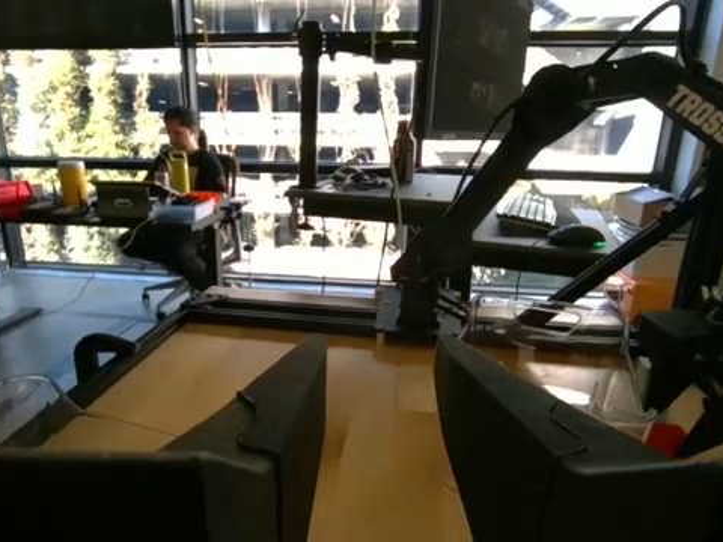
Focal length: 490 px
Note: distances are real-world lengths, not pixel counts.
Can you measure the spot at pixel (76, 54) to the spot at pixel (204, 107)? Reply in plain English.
They're about 0.92 m apart.
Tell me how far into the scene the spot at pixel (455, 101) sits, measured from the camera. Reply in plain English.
I'd say 1.22 m.
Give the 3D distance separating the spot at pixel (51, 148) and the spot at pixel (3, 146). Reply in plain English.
Approximately 0.37 m.
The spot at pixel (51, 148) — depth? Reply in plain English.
It's about 3.32 m away.
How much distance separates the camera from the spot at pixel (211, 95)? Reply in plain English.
Roughly 3.25 m.
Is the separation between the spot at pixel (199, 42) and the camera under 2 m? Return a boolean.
false
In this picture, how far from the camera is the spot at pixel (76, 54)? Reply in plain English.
The camera is 3.16 m from the spot at pixel (76, 54).
